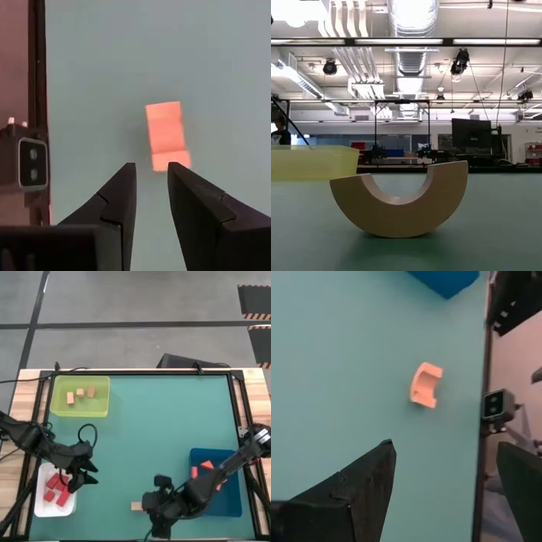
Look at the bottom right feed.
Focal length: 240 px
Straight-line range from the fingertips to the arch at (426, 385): 0.234 metres.
